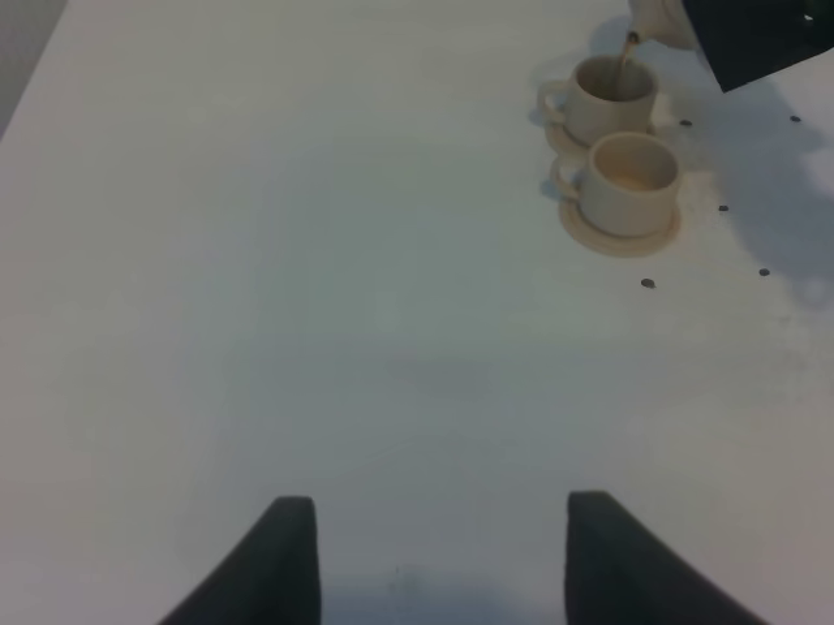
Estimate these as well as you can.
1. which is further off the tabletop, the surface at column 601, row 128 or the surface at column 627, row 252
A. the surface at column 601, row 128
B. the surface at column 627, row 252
A
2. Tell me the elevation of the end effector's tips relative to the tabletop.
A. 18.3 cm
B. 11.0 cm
A
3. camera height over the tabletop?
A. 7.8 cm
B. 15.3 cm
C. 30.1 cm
C
